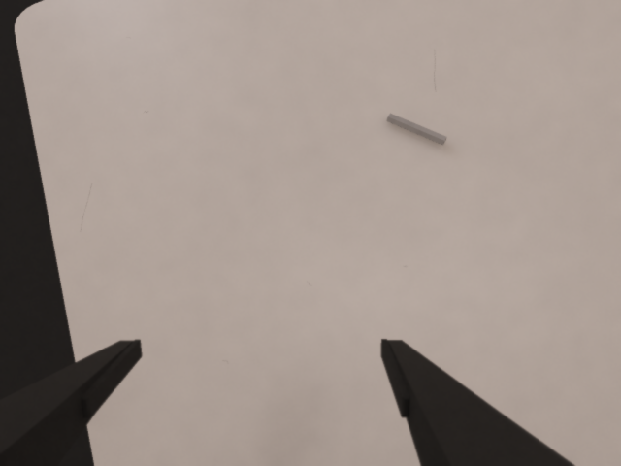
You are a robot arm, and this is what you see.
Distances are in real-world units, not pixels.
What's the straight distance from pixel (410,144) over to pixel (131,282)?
162 mm.

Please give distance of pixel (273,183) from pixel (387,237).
66 mm.

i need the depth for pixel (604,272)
182 mm.

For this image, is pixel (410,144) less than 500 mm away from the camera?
Yep.

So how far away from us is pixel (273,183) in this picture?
210 mm.

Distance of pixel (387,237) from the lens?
196 mm.

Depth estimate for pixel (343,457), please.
170 mm.

